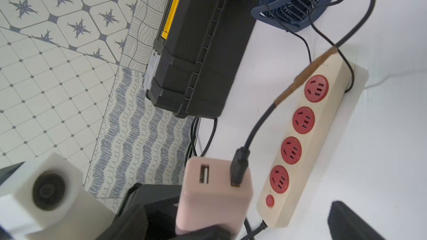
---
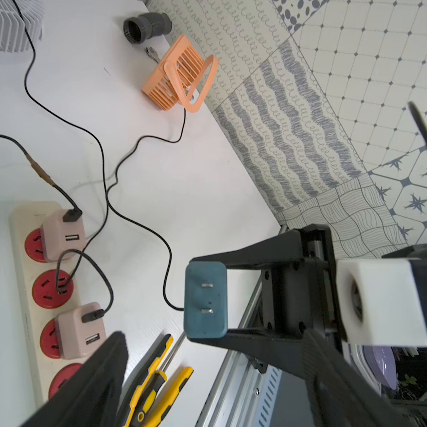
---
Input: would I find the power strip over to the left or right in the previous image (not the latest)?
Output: Right
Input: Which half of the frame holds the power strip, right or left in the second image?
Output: Left
